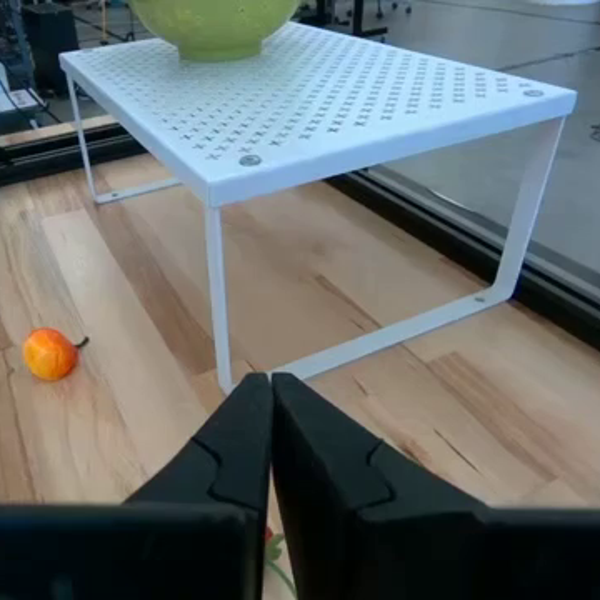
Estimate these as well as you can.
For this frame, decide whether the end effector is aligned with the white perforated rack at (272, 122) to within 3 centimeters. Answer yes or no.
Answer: no
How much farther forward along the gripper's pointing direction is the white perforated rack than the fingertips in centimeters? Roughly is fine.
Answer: 20 centimeters
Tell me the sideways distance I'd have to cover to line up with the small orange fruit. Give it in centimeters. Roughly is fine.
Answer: left: 12 centimeters
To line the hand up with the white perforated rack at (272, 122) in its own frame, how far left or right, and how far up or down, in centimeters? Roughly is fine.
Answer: right: 2 centimeters, up: 4 centimeters
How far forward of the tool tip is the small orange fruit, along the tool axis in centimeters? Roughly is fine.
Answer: 20 centimeters
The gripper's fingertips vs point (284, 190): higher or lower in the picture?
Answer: lower
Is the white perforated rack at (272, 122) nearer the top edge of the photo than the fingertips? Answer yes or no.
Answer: yes
